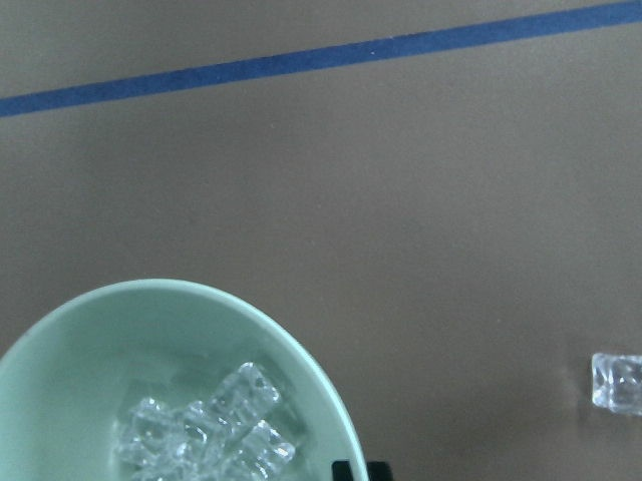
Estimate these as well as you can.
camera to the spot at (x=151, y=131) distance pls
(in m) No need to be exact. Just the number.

0.22

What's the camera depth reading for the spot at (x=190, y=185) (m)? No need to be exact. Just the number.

0.21

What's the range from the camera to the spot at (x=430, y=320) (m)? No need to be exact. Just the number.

0.18

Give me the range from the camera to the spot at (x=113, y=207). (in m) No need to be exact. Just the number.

0.21

